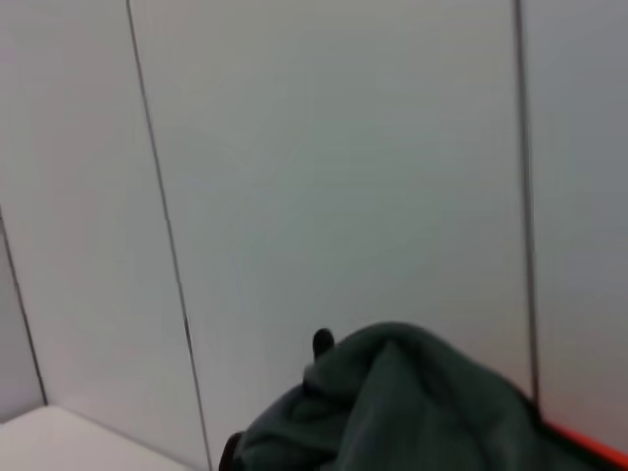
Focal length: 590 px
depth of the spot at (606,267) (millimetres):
365
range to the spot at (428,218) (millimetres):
437
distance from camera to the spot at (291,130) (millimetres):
502
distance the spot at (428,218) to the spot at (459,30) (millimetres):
130
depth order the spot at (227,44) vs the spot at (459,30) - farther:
spot at (227,44)
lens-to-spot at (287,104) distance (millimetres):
498
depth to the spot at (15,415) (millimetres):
928
